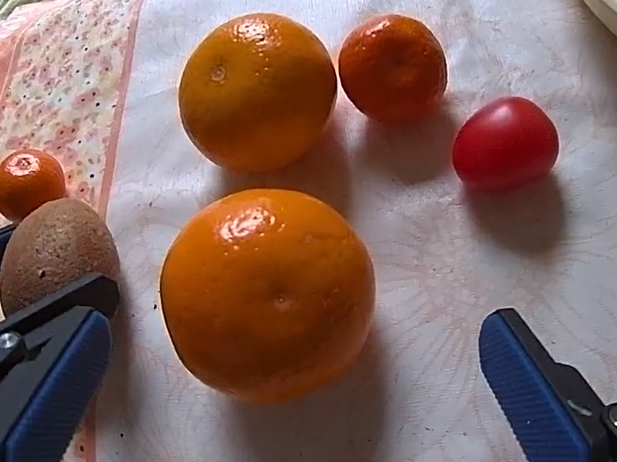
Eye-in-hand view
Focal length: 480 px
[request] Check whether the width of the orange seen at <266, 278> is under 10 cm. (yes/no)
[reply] Yes.
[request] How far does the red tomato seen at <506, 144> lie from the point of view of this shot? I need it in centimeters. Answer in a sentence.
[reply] The red tomato seen at <506, 144> is at a depth of 13.6 cm.
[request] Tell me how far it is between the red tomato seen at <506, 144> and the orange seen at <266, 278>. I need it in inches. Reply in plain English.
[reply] Straight-line distance, the red tomato seen at <506, 144> to the orange seen at <266, 278>: 3.2 in.
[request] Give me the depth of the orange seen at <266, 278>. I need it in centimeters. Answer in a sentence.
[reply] In this image, the depth of the orange seen at <266, 278> is roughly 11.4 cm.
